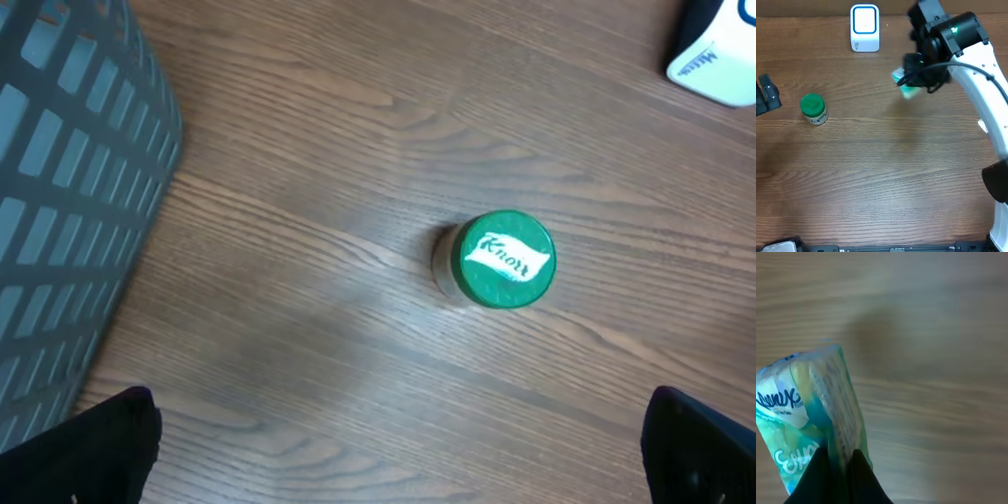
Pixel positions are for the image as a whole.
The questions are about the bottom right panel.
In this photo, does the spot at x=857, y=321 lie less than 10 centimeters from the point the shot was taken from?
no
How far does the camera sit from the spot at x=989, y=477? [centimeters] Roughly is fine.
32 centimeters
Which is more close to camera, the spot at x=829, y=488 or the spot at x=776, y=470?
the spot at x=829, y=488
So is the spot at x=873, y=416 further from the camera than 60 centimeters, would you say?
no
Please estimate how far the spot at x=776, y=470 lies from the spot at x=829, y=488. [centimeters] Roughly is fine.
30 centimeters
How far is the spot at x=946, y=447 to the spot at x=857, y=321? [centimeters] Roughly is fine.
20 centimeters
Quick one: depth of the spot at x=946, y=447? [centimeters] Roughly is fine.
31 centimeters
